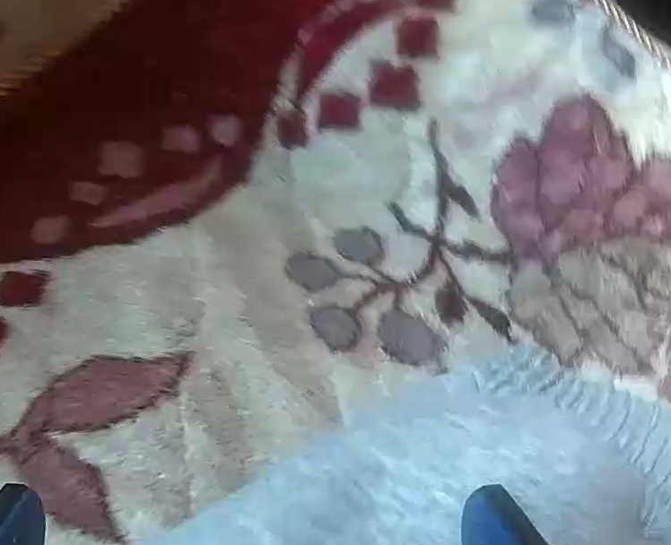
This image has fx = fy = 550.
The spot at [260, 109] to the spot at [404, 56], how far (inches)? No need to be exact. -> 3 in
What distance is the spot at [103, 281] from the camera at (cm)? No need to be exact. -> 20 cm
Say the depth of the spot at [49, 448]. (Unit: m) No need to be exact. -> 0.15 m
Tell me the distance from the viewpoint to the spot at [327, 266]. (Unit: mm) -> 244 mm
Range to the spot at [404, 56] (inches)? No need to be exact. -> 11 in
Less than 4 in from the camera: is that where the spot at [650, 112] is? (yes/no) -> No
